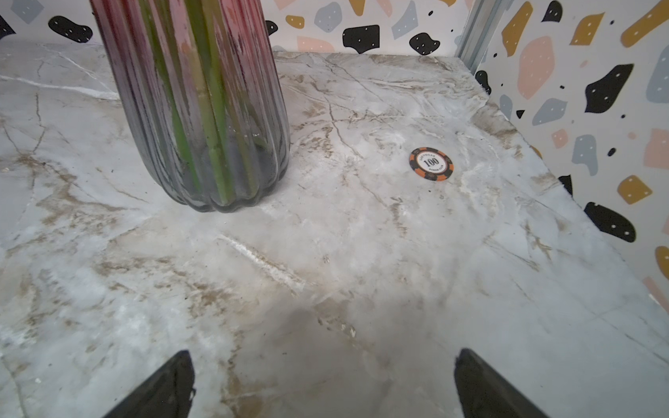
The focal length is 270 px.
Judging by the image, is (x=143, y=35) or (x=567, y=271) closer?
(x=143, y=35)

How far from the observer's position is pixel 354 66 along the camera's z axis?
35.0cm

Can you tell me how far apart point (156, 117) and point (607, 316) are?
294mm

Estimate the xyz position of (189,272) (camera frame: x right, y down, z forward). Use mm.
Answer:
(-92, 37, 165)

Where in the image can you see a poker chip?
(430, 164)

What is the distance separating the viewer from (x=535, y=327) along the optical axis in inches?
6.62

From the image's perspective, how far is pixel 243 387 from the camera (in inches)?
5.22

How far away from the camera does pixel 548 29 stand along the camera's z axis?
31.6 cm

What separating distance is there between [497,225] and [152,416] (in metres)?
0.232

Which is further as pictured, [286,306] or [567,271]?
[567,271]

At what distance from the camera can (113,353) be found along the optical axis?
13.4cm

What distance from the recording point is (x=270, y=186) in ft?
0.644

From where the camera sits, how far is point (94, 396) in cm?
12.3

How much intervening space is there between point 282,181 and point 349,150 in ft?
0.236

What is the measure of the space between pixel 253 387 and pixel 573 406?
0.169 meters

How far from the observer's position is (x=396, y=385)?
0.141 metres

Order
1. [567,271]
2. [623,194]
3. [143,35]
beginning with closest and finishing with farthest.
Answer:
[143,35]
[567,271]
[623,194]

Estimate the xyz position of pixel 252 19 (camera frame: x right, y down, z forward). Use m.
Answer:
(-0.041, -0.088, 0.132)
